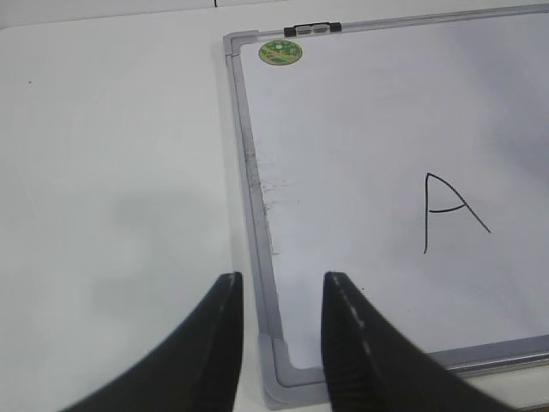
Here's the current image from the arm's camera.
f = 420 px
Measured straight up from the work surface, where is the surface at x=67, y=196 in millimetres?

It's 0 millimetres up.

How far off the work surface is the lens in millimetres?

It's 310 millimetres up.

